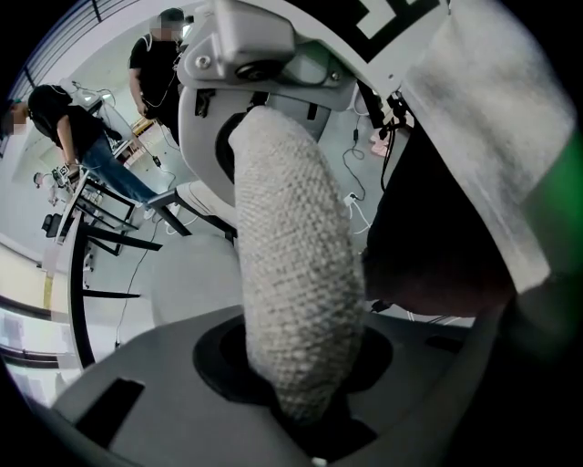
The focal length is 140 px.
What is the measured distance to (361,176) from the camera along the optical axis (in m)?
1.082

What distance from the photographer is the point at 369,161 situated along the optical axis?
1.144 m

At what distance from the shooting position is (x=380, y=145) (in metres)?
1.182

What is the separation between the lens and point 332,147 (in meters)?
1.248

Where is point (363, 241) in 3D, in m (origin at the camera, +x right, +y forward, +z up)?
(0.490, 0.883, -0.051)

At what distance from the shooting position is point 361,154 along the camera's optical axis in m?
1.187

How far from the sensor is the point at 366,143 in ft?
4.107

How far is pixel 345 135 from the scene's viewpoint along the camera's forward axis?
1.323 meters

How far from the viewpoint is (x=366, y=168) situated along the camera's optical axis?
1115mm

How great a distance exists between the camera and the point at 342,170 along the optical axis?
1.120 meters
